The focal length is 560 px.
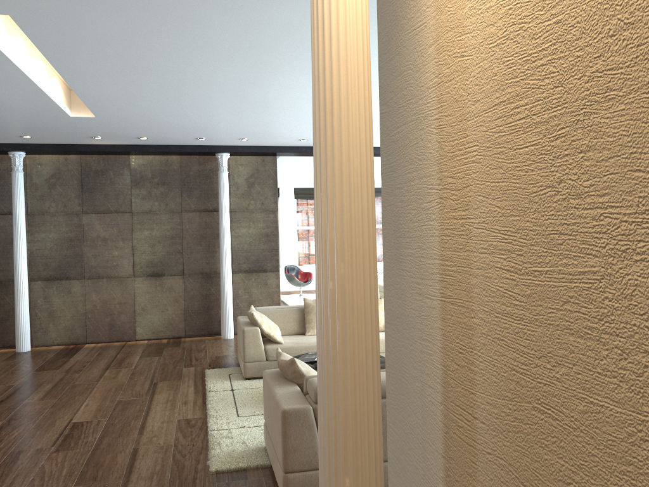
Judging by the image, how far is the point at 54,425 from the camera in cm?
484

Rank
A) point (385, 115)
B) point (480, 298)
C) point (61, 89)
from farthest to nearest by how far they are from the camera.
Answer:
point (61, 89), point (385, 115), point (480, 298)

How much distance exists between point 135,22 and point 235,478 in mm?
3051

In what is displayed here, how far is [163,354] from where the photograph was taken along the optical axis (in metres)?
7.70

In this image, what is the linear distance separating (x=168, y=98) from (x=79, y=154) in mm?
3517

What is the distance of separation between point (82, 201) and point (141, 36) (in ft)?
17.5

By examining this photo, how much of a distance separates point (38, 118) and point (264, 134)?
2.81 meters

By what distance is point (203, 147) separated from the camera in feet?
28.1

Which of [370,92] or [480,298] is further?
[370,92]

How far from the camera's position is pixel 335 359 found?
1459 millimetres

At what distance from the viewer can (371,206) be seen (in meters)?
1.48

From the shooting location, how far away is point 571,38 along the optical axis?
1.00 meters

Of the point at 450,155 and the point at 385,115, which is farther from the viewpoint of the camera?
the point at 385,115

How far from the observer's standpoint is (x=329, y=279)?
1.46 m

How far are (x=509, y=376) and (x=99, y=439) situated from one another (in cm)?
411

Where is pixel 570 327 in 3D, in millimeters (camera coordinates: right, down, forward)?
(448, 153, 1024)

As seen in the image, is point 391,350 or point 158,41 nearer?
point 391,350

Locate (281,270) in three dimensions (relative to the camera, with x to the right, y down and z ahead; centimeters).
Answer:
(-124, 77, 1611)

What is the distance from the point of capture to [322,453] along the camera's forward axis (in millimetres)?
1493

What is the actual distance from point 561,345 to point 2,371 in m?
7.46

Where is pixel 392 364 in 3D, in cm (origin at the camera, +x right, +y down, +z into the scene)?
(24, 43, 199)

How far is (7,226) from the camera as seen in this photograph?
837cm

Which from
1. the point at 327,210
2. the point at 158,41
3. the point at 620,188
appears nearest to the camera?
the point at 620,188
